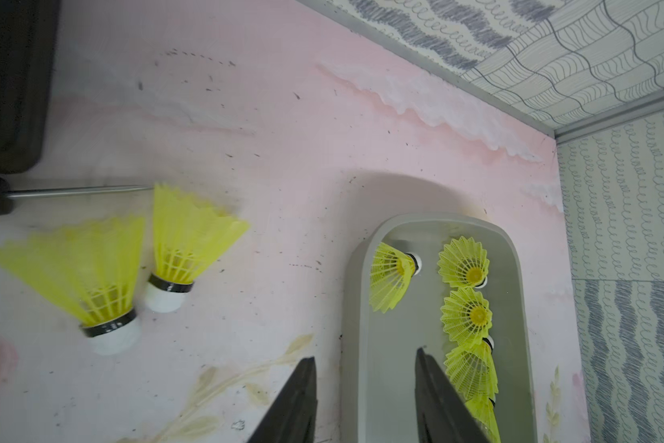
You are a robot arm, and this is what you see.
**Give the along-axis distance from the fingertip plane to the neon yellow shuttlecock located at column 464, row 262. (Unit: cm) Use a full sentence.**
Along where the gripper points, the separation between its tips and the neon yellow shuttlecock located at column 464, row 262 is 22.4 centimeters.

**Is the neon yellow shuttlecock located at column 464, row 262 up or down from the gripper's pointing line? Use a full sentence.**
In the tool frame, pointing straight at the neon yellow shuttlecock located at column 464, row 262 requires the gripper to move down.

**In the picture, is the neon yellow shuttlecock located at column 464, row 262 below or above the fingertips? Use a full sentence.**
In the picture, the neon yellow shuttlecock located at column 464, row 262 is above the fingertips.

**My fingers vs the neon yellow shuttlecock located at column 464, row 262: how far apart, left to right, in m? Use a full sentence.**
The lateral offset of the neon yellow shuttlecock located at column 464, row 262 from the gripper fingertips is 0.127 meters right.

